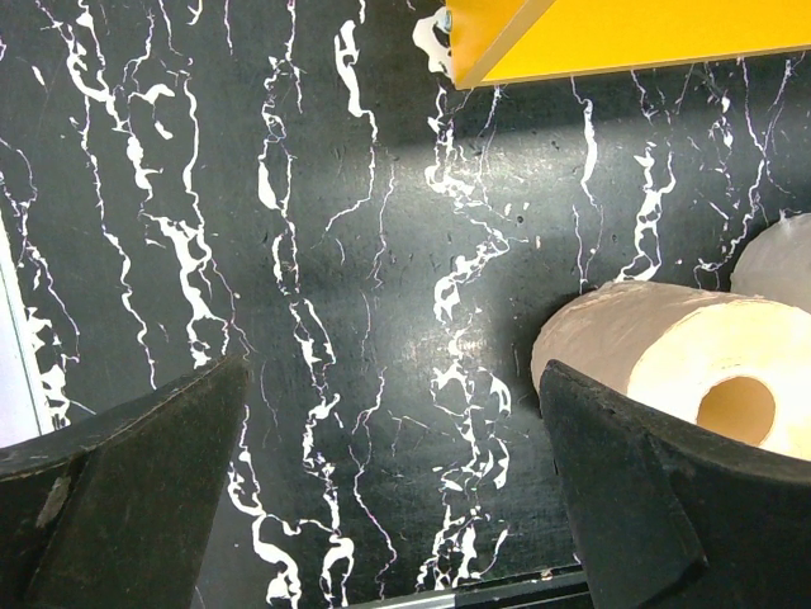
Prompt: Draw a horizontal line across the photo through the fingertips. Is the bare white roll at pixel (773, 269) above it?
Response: Yes.

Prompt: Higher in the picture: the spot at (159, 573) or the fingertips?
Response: The fingertips.

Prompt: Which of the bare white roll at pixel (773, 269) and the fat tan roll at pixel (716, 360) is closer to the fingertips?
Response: The fat tan roll.

